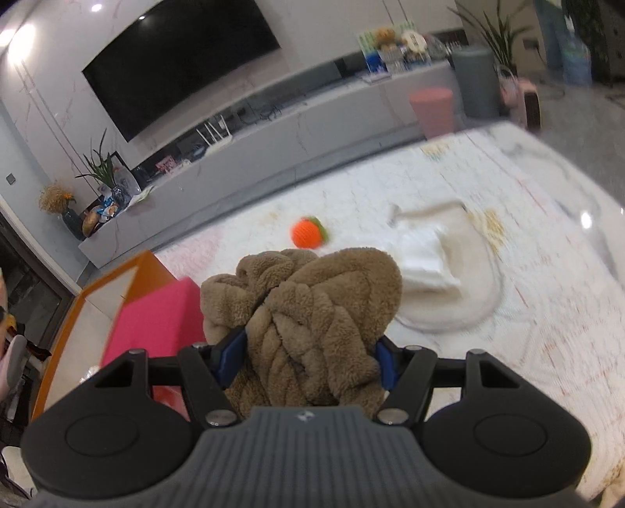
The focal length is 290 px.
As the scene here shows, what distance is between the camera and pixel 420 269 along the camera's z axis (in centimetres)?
25.2

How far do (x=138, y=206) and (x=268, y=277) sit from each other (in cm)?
201.2

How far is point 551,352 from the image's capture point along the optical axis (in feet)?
0.576

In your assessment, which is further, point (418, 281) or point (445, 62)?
point (445, 62)

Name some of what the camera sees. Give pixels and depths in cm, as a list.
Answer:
- orange knitted ball (309, 233): 38.0 cm
- folded white cloth (425, 258): 25.4 cm
- brown fluffy cloth (309, 313): 10.6 cm
- pale oval mat (468, 288): 24.9 cm
- white tablecloth (527, 313): 20.9 cm
- orange-rimmed box (116, 281): 40.0 cm

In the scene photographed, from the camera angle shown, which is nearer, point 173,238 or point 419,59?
point 419,59

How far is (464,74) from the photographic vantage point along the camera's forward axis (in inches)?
43.20

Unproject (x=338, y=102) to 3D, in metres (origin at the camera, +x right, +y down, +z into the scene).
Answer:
(0.158, -0.840, 1.375)

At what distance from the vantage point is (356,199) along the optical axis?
444 mm

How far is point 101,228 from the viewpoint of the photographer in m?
1.832

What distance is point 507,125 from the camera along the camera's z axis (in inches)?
16.67

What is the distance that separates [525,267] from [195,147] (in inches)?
75.78

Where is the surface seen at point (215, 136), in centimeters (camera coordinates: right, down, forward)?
(-57.9, -78.0, 164.2)

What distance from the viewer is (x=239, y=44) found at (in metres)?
1.231

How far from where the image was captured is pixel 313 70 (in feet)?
4.829

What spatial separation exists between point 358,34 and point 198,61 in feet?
3.017

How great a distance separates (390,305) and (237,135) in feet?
5.534
